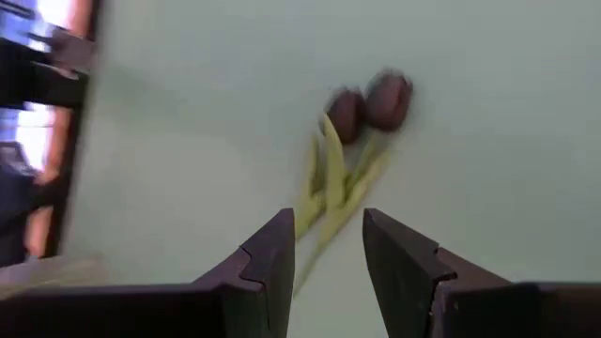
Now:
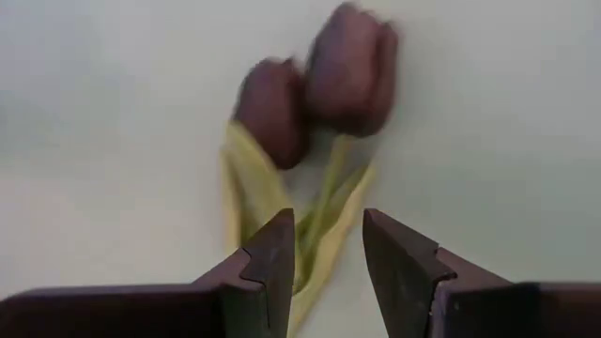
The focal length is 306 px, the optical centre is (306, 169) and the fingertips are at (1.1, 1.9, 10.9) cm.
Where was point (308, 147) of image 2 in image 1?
[358, 134]
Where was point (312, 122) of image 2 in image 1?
[362, 120]
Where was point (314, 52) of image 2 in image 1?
[370, 92]
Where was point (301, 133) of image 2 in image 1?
[356, 126]
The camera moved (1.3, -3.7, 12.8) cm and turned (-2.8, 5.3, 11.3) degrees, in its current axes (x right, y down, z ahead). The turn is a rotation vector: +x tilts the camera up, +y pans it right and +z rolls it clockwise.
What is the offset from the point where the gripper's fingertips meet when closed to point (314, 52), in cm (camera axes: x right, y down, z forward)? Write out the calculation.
Match in image 1: (370, 92)
Lens distortion: small, but the parallax is too slight for a reliable depth
Depth by eye ≈ 11.8 cm
Right of the camera = (x - centre x) · depth / focal length = (314 - 306) · 11.8 / 306 = 0.3 cm
Down from the camera = (y - centre y) · depth / focal length = (52 - 169) · 11.8 / 306 = -4.5 cm
Offset = (right, down, depth) - fingertips = (0.3, -4.5, 11.8) - (1.1, 1.9, 10.9) = (-0.8, -6.4, 0.9) cm
If I closed now, would that point be between the fingertips? no
